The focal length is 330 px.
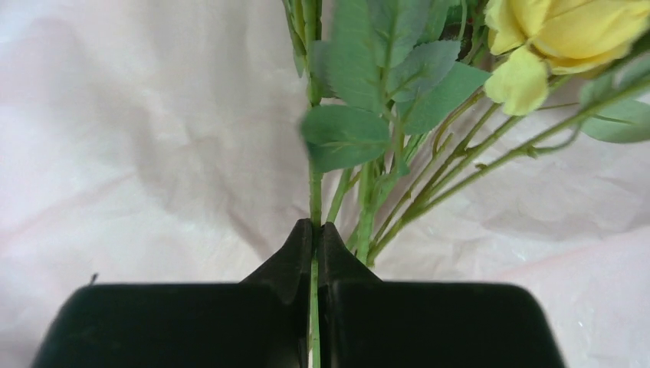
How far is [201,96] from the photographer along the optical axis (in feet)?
0.571

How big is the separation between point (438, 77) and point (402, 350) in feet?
0.390

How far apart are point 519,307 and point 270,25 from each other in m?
0.173

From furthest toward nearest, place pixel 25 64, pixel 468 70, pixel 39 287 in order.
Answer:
pixel 39 287 > pixel 25 64 > pixel 468 70

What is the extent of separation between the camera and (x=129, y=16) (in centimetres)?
15.9

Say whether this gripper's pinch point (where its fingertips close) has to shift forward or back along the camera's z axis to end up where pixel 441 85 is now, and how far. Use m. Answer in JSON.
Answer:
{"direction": "back", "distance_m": 0.021}

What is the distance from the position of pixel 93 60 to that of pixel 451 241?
0.689 ft

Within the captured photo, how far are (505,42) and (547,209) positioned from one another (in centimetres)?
9.9

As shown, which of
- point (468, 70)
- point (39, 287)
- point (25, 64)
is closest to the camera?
point (468, 70)

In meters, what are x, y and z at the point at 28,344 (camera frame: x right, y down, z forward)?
(-0.181, 0.097, 0.203)

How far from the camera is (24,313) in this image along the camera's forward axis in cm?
19.4

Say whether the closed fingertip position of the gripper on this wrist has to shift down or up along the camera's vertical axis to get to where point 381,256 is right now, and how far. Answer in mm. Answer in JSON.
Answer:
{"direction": "down", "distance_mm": 22}

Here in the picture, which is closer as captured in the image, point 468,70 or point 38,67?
point 468,70

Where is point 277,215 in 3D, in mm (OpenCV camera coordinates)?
(-25, 16, 192)

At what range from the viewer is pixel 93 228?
0.180 metres

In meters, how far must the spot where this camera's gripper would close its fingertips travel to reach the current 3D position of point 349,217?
0.045

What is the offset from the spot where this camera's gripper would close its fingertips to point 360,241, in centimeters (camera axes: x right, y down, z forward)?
(2.5, 1.1, 3.3)

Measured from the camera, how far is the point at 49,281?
188mm

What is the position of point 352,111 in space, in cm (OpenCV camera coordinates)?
(1.2, -3.0, 12.8)

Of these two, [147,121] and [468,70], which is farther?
[147,121]

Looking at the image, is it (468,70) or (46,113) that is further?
(46,113)

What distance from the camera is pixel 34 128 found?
0.528 feet

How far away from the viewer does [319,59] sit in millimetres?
123

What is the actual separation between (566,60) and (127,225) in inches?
8.68

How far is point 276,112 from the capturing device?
7.07 inches

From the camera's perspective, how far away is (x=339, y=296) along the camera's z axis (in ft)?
0.122

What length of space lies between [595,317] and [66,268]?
30.9 centimetres
